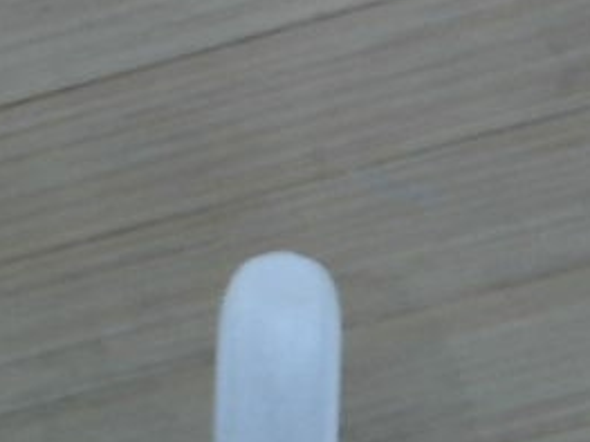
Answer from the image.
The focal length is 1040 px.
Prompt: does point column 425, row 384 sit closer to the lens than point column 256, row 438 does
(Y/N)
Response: N

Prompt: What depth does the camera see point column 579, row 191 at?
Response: approximately 0.16 m

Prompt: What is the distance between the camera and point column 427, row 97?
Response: approximately 0.15 m

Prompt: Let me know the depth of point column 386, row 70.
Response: approximately 0.15 m

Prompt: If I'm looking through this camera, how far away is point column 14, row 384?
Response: approximately 0.16 m

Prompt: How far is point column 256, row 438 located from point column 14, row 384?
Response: approximately 0.06 m

